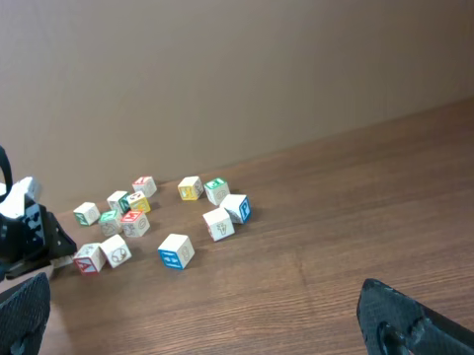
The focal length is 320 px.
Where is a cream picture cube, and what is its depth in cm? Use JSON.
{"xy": [217, 217], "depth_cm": 42.3}
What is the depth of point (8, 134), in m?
0.600
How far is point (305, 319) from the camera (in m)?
0.286
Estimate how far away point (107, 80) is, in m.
0.560
